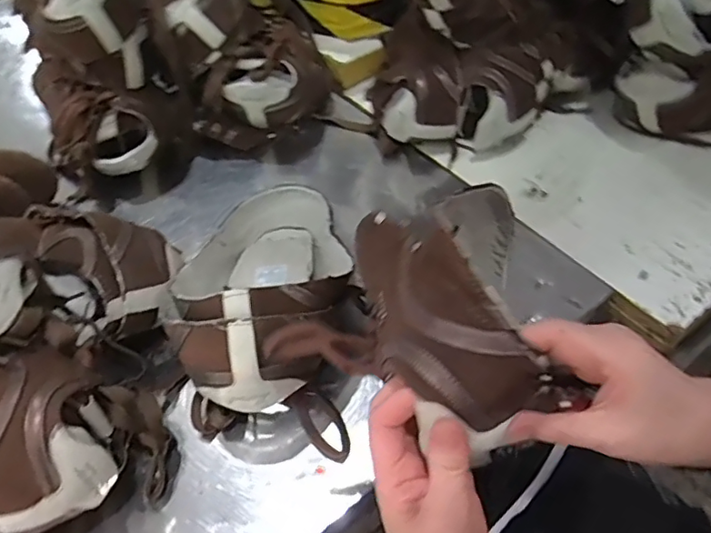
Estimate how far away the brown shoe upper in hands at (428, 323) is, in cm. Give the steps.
Edge pixels: (360, 221), (590, 404)
Real size ≈ 18.1 cm
Apparent size = √((590 - 360)² + (404 - 221)²) = 294 px
Focal length ≈ 560 px
Distance = focal length × real size / apparent size = 560 × 18.1 / 294 = 34.5 cm
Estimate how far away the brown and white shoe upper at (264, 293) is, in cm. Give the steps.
Edge pixels: (318, 191), (318, 450)
Real size ≈ 24.4 cm
Apparent size = 450 - 191 = 259 px
Distance = focal length × real size / apparent size = 560 × 24.4 / 259 = 52.8 cm
